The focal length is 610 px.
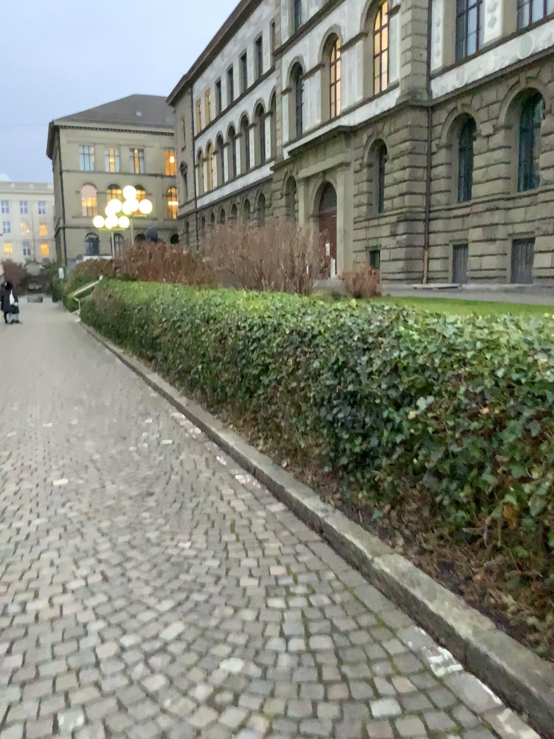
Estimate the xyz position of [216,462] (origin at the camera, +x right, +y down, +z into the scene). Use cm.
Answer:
(-47, 80, 485)

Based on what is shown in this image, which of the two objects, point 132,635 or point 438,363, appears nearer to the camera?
point 132,635

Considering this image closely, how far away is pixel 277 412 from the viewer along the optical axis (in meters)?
4.91

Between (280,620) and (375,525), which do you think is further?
(375,525)

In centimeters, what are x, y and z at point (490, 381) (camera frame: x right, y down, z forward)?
(99, 9, 282)

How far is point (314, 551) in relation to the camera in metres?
3.24

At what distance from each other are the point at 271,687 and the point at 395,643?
537 mm

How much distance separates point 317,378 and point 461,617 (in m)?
2.10

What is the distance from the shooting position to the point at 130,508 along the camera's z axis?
12.7 feet

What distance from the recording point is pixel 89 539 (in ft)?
11.3

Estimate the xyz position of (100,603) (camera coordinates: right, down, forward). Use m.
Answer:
(-0.79, 1.09, 2.74)

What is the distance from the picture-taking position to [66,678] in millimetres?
2234

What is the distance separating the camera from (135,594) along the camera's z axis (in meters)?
2.81

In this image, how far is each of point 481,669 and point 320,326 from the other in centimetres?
282

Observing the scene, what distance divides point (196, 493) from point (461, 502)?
1.94 metres

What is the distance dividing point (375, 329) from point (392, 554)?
1.56 meters

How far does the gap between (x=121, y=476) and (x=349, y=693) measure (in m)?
2.77

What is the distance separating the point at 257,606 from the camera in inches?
106

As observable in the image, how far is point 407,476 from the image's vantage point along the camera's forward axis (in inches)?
130

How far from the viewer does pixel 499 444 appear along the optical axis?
266 cm
